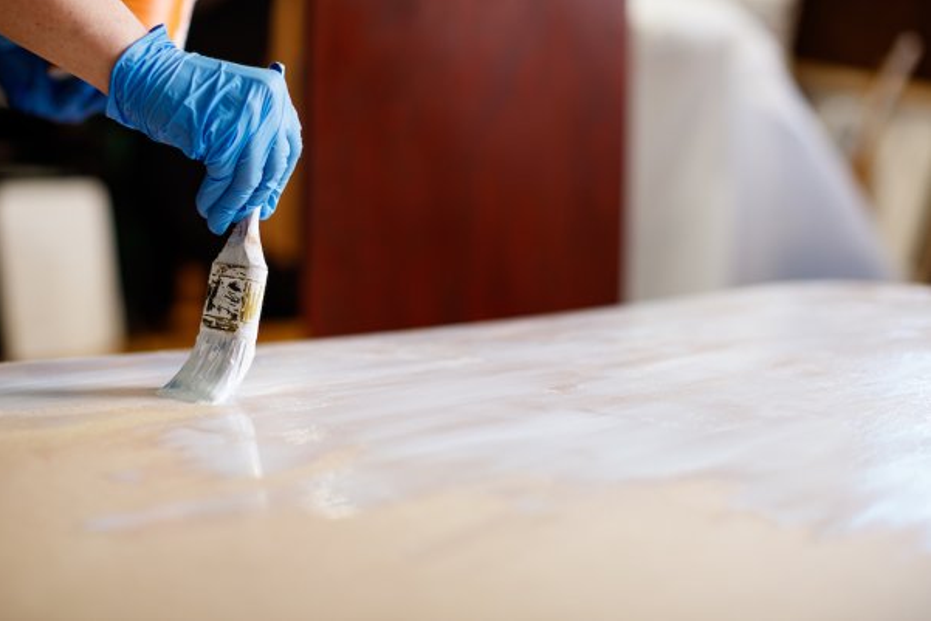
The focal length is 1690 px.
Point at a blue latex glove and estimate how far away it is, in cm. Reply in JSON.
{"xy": [211, 123], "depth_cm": 106.0}
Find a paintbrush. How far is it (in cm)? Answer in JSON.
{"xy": [226, 321], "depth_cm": 105.5}
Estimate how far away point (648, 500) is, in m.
0.890
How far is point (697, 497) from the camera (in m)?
0.895
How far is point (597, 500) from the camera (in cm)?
88.9
